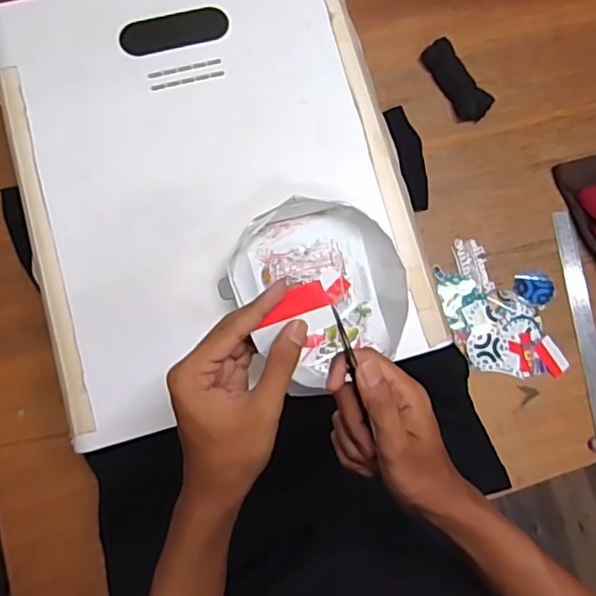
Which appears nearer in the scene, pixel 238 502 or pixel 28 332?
pixel 238 502

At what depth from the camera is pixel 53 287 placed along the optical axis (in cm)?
58.8

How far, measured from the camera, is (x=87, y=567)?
2.291 ft

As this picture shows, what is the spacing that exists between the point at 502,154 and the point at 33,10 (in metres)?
0.64

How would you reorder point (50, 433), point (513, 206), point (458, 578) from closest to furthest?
point (458, 578)
point (50, 433)
point (513, 206)

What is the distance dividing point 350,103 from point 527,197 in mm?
333

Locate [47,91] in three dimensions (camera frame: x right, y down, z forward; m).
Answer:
(-0.274, -0.228, 0.616)

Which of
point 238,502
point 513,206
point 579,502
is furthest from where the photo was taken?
point 579,502

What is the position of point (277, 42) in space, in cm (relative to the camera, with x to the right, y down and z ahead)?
(-2.3, -29.4, 63.1)

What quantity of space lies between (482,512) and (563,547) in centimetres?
131.3

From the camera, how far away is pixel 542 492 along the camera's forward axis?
4.936 feet

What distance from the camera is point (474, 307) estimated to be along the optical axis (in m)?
0.77

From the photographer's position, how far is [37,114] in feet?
2.02

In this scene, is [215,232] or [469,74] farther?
[469,74]

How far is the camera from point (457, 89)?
80.1 cm

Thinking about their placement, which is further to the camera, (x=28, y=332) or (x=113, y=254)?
(x=28, y=332)

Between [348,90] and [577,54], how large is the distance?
46.3 centimetres

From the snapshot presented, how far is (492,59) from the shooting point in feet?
2.74

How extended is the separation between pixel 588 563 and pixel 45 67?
1658mm

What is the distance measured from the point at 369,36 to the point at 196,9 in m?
0.31

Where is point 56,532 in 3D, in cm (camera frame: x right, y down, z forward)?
(-28.8, 27.8, 69.7)

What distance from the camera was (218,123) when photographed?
62.3 cm

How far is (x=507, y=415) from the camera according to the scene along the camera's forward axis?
0.76 metres
